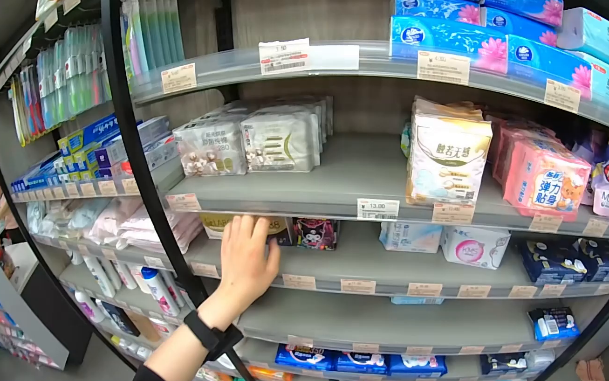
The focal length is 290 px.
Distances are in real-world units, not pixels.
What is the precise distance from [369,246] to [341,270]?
7.9 cm

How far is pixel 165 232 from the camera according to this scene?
44.1 cm

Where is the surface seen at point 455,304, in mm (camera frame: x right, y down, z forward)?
(348, 260, 561)

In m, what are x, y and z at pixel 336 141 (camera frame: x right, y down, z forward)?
(0.063, -0.102, 0.583)

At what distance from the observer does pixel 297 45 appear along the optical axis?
0.28m

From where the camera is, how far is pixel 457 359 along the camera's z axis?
59.4cm

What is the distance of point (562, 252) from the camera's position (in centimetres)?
35.9

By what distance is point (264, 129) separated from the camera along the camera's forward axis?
426 millimetres

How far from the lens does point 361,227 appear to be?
0.54m

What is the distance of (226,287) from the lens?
386 millimetres

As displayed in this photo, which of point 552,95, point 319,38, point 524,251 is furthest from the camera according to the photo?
point 319,38

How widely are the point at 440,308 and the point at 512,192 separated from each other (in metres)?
0.36

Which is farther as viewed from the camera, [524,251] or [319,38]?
[319,38]

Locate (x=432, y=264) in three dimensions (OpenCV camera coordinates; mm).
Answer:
(220, 125, 448)

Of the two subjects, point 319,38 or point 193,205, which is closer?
point 193,205

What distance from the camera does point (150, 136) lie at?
532 millimetres

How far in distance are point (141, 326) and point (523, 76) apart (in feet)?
3.97

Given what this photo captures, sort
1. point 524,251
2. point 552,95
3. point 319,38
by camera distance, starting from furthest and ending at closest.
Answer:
point 319,38 → point 524,251 → point 552,95

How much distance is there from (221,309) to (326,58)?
0.34 meters

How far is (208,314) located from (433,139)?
1.200 ft

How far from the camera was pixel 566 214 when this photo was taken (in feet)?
0.90

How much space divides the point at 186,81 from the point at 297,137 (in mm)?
181
